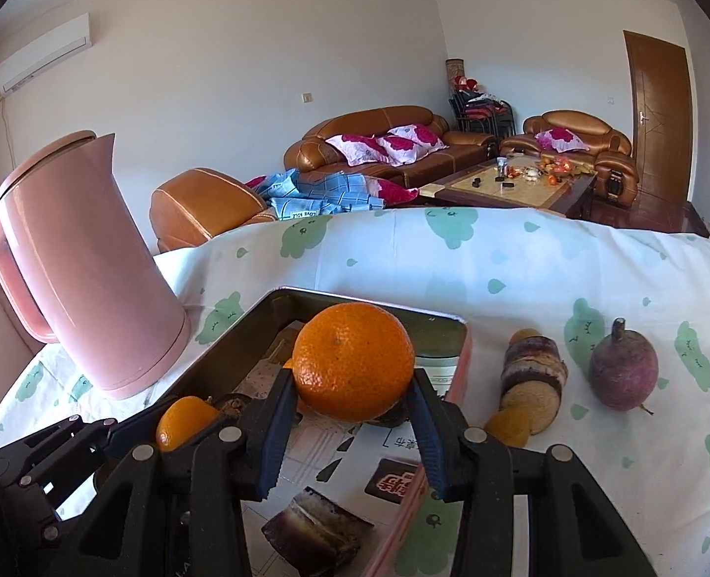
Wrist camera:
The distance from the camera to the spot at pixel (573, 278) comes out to 194 millimeters.
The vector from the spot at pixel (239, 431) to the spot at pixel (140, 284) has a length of 220 millimeters.
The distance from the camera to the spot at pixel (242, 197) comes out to 1110 millimeters.
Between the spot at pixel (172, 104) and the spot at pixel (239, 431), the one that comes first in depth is the spot at pixel (239, 431).
